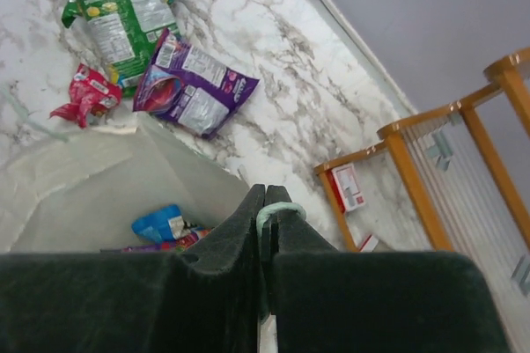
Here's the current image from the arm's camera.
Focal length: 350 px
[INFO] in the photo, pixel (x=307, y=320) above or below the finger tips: below
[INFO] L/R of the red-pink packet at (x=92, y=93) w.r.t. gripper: left
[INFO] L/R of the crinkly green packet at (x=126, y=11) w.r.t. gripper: left
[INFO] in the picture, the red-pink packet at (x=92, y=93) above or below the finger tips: above
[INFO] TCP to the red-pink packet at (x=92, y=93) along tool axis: 27.8 cm
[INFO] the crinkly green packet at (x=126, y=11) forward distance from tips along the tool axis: 35.9 cm
